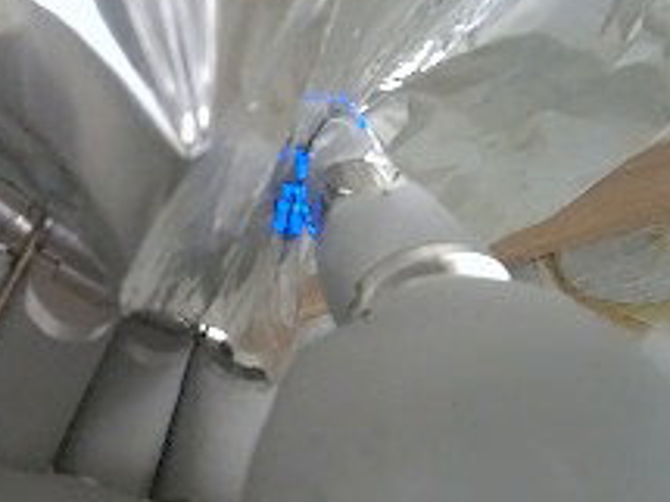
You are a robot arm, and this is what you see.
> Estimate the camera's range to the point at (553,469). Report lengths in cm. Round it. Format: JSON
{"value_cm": 6}
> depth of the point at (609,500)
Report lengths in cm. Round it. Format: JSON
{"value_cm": 6}
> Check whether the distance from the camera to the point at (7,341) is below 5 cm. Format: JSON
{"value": false}
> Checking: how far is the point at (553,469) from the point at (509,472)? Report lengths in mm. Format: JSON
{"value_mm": 3}
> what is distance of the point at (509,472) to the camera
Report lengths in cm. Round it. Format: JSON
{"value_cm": 6}
